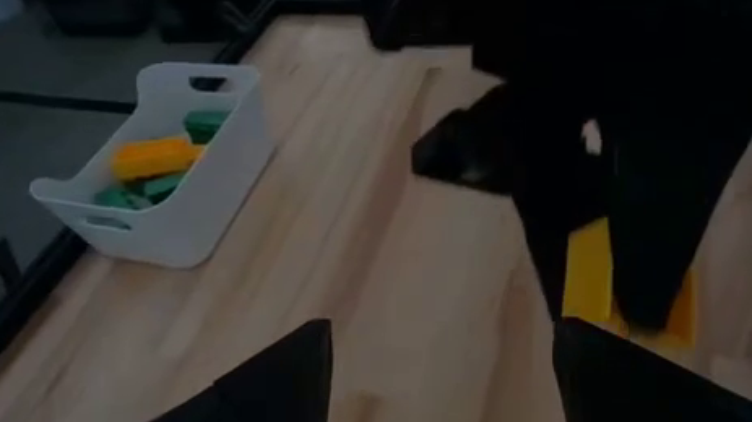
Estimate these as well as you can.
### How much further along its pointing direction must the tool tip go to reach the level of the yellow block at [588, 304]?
roughly 3.6 cm

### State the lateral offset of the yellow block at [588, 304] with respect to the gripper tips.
right 4.2 cm

